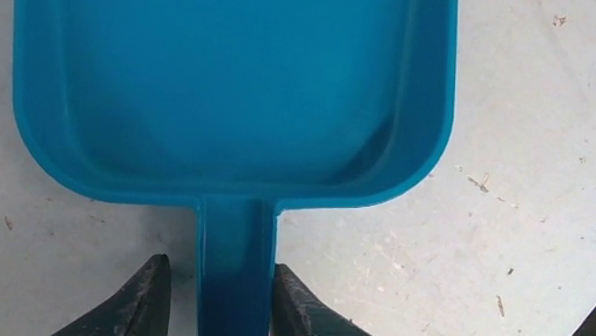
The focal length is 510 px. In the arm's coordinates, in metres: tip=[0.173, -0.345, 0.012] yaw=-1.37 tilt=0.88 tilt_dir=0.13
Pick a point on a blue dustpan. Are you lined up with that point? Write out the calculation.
Blue dustpan: pixel (235, 72)
Spot straight below the gripper: (220, 275)
Offset right in the image ~ 0.005 m
Offset up in the image ~ 0.061 m
Image right, in the arm's axes = (cos(yaw), sin(yaw)) = (cos(-1.37), sin(-1.37)) = (0.199, -0.980)
Image up, in the arm's axes = (-sin(yaw), cos(yaw)) = (0.980, 0.199)
Move = offset right * image right + offset up * image up = 0.005 * (0.199, -0.980) + 0.061 * (0.980, 0.199) = (0.061, 0.007) m
New position = tip + move = (0.173, -0.345) + (0.061, 0.007) = (0.234, -0.338) m
Length of the move = sqrt(0.061**2 + 0.007**2) = 0.061 m
Lined up (within 0.02 m)? 0.061 >= 0.02, so no
